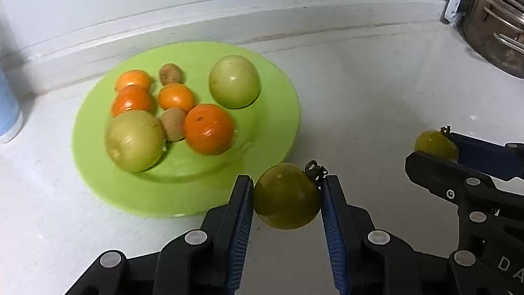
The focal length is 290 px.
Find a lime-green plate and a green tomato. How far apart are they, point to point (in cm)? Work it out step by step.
Lime-green plate: pixel (271, 92), depth ≈ 28.1 cm
Green tomato: pixel (288, 198), depth ≈ 10.7 cm
Gap across the image ≈ 5.3 cm
Depth gap = 28.1 − 10.7 = 17.4 cm
Distance = √(gap across the image² + depth gap²) = √(5.3² + 17.4²) = 18.2 cm
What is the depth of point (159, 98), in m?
0.247
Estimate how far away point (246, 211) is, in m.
0.097
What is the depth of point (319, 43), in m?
0.387
